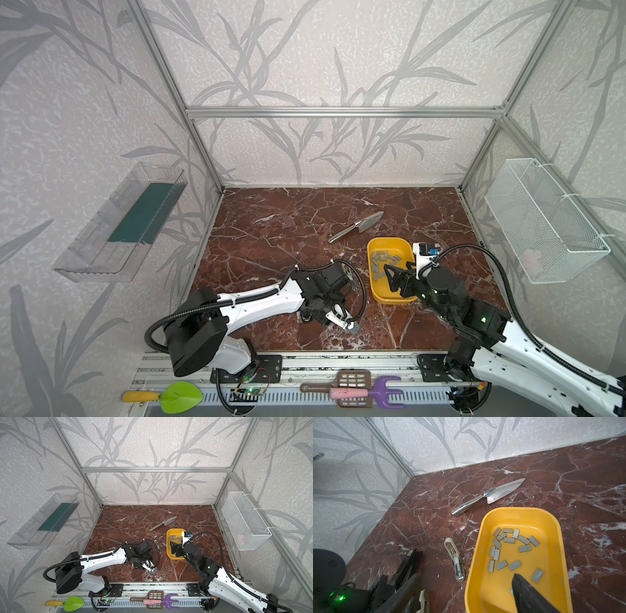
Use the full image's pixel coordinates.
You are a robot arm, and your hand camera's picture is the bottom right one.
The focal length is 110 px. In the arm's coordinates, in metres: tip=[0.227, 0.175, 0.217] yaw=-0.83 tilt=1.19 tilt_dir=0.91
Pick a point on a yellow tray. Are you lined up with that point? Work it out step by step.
Yellow tray: pixel (521, 509)
Spot straight below the gripper: (500, 599)
Offset right in the image ≈ 0.095 m
Offset up in the image ≈ 0.166 m
Image right, in the arm's axes = (cos(yaw), sin(yaw)) = (cos(-0.83), sin(-0.83)) = (0.675, -0.738)
Image up, in the arm's axes = (-sin(yaw), cos(yaw)) = (0.738, 0.675)
Move = offset right × image right + offset up × image up = 0.095 × (0.675, -0.738) + 0.166 × (0.738, 0.675) = (0.187, 0.042) m
Goal = tip + move = (0.227, 0.175) + (0.187, 0.042) = (0.414, 0.217) m
Length of the move = √(0.187² + 0.042²) = 0.192 m
Lined up (within 0.02 m)? 0.192 ≥ 0.02, so no
